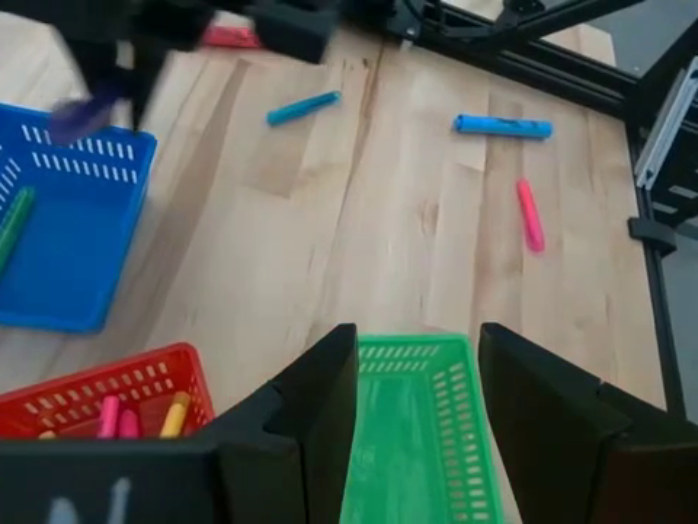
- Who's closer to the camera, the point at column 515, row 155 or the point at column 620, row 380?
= point at column 620, row 380
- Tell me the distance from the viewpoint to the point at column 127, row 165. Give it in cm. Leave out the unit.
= 37.9
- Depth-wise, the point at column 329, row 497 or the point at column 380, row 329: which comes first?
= point at column 329, row 497
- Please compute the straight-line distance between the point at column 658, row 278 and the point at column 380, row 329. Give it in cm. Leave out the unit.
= 32.6
